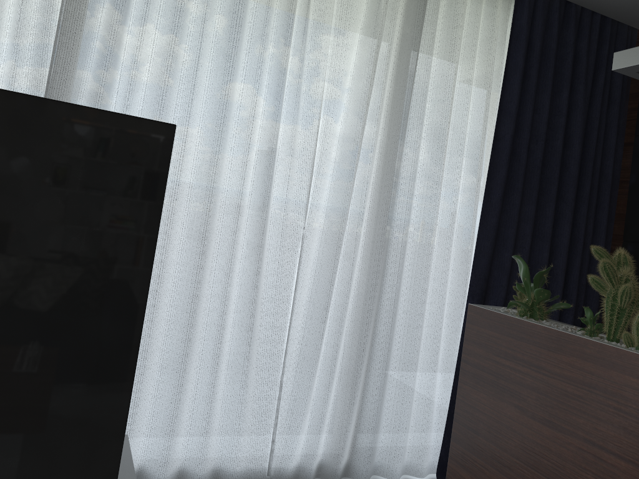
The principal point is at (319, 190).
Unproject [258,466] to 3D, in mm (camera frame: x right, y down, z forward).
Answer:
(-265, 1193, 2376)

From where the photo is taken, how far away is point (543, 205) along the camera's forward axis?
9.70ft

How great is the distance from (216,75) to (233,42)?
15 centimetres

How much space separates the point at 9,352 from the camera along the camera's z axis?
2.75ft

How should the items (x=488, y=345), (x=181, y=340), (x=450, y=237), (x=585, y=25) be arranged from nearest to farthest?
(x=488, y=345), (x=181, y=340), (x=450, y=237), (x=585, y=25)

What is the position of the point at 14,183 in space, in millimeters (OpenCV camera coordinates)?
(-464, -11, 839)

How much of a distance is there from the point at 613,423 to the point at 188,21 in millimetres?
2014

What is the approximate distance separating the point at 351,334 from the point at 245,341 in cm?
53

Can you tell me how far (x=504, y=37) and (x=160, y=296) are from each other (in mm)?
2119

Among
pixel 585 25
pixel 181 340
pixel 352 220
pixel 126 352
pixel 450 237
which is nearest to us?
pixel 126 352

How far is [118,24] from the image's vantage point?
6.87 ft

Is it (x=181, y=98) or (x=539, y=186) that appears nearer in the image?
(x=181, y=98)

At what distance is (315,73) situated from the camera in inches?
97.3

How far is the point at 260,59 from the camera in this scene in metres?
2.36

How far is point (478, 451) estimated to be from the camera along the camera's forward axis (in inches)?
69.5

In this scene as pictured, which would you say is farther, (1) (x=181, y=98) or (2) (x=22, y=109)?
(1) (x=181, y=98)

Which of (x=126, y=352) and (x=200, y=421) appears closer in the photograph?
(x=126, y=352)

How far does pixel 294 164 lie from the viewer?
2442mm

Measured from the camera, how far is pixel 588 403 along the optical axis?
4.72 ft

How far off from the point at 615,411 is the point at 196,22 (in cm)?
199

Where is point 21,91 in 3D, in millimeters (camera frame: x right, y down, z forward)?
(-1106, -365, 2047)

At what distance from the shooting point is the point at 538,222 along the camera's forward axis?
296 centimetres

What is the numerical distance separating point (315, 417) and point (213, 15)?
5.99 ft
